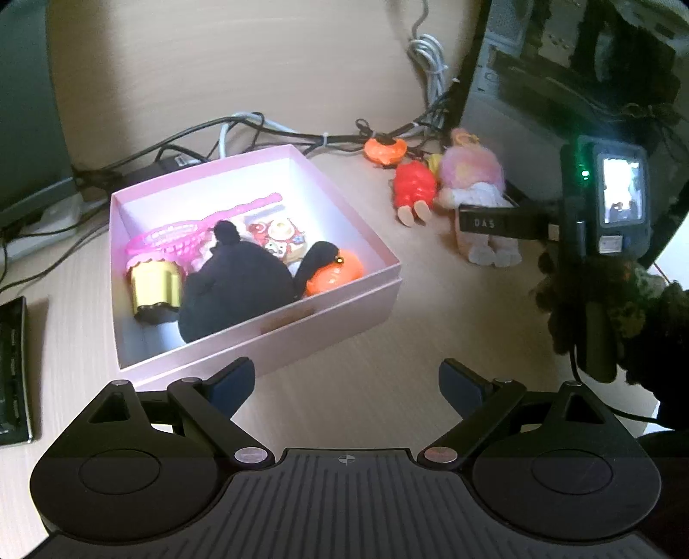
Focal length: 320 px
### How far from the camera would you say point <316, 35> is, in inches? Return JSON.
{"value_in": 12.5}

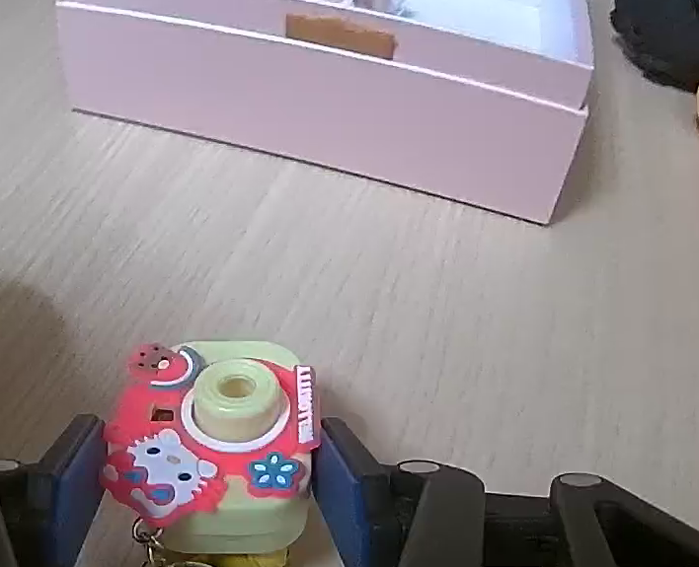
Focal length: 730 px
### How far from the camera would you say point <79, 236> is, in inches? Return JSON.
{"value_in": 9.2}

